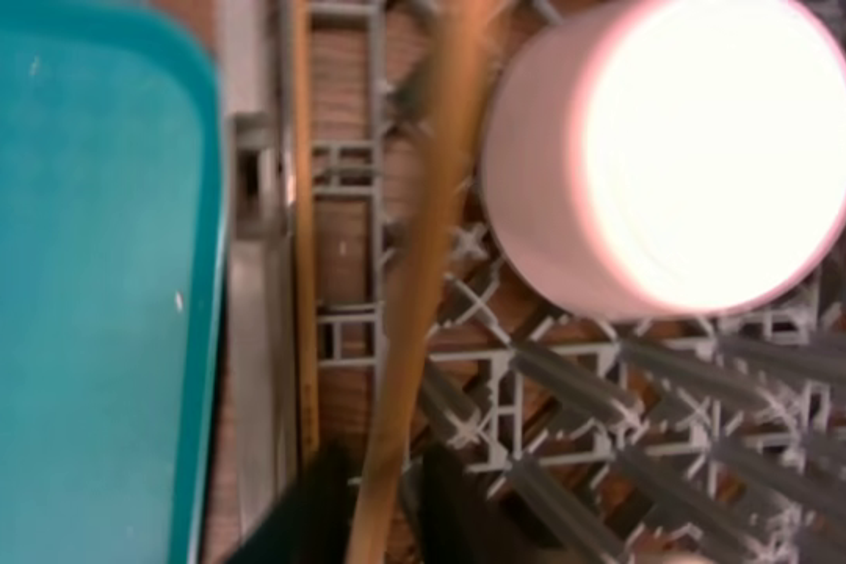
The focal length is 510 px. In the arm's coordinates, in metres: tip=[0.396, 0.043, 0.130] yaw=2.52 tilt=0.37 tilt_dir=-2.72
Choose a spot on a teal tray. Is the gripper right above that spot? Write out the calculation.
Teal tray: pixel (54, 198)
Going straight down, the gripper lands at: (327, 333)
Gap right in the picture ≈ -0.107 m
Gap up in the picture ≈ 0.055 m
Picture right, in the arm's axes = (cos(yaw), sin(yaw)) = (cos(2.52), sin(2.52)) = (-0.813, 0.582)
Picture up, in the arm's axes = (-sin(yaw), cos(yaw)) = (-0.582, -0.813)
Move = gap right × picture right + gap up × picture up = -0.107 × (-0.813, 0.582) + 0.055 × (-0.582, -0.813) = (0.055, -0.107) m
New position = tip + move = (0.396, 0.043) + (0.055, -0.107) = (0.451, -0.064) m
Length of the move = √(0.055² + (-0.107)²) = 0.120 m
Lined up (within 0.02 m)? 0.120 ≥ 0.02, so no
